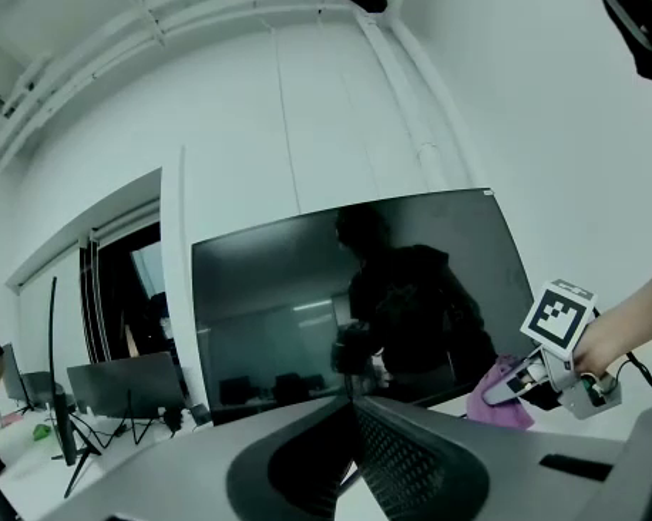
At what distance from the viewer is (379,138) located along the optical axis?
0.864 m

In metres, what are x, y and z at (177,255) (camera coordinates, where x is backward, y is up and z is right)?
(-0.774, 0.031, -0.579)

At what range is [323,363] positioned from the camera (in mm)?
312

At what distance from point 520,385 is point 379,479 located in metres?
0.244

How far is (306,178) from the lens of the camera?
0.837 m

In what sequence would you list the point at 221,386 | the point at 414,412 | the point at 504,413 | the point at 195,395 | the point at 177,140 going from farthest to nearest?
the point at 177,140
the point at 195,395
the point at 221,386
the point at 504,413
the point at 414,412

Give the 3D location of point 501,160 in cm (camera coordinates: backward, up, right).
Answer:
(-74.6, 48.0, 76.2)

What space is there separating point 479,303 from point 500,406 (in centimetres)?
17.4

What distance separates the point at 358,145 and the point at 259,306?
2.602 feet

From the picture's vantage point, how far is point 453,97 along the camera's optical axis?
828 millimetres

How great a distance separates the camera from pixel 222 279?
370 millimetres

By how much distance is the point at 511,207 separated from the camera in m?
0.716

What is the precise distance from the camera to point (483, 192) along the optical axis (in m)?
0.380

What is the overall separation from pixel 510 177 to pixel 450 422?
3.580 ft

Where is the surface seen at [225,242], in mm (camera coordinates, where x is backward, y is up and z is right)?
(-391, 35, -186)

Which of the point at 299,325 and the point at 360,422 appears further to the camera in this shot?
the point at 299,325

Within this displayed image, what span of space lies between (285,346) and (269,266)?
137 millimetres

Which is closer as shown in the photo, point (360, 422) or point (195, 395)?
point (360, 422)

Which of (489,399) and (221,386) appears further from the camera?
(221,386)

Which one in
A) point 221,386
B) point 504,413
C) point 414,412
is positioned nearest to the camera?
point 414,412

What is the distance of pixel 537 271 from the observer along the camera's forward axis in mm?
642

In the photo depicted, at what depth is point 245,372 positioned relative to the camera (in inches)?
12.49

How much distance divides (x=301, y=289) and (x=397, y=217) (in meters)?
0.215
